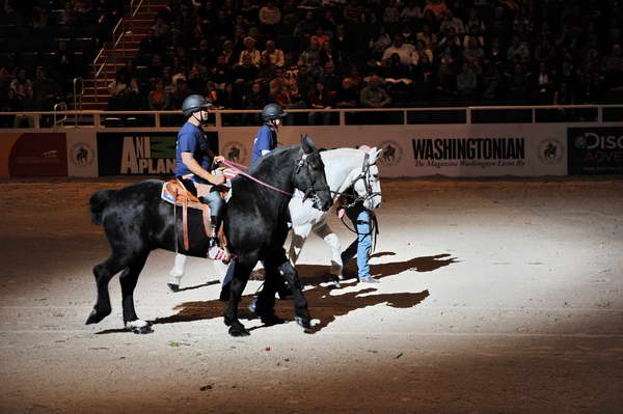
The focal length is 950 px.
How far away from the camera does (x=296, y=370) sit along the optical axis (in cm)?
811

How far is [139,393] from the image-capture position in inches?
296

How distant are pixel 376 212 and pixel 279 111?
719cm

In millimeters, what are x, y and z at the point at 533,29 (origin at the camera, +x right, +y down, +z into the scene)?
(5847, -4683, 25031)

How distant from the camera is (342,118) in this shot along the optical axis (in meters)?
23.8

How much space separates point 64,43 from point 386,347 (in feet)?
69.5

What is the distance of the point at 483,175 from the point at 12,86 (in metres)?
13.1

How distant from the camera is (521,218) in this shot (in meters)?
17.2

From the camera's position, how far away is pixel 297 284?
9.66 metres

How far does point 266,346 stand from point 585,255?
6.27 metres

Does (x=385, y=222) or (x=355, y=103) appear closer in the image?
(x=385, y=222)

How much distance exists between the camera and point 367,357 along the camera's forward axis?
852cm

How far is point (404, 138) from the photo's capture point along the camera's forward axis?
2377 cm

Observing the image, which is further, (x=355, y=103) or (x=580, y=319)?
(x=355, y=103)

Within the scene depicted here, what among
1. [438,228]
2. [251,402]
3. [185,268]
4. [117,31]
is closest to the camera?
[251,402]

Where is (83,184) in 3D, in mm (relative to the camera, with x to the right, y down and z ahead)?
(-5606, -562, 23344)

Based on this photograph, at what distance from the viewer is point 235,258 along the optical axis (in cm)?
968

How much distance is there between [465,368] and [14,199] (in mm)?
15168

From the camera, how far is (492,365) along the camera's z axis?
8.16 meters

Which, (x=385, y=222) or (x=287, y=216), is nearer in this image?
(x=287, y=216)

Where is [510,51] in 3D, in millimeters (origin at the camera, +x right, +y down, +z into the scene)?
(5097, -3993, 24328)

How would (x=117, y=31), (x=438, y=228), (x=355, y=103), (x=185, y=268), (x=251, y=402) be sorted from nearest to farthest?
(x=251, y=402) → (x=185, y=268) → (x=438, y=228) → (x=355, y=103) → (x=117, y=31)

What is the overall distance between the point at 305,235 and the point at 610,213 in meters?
8.12
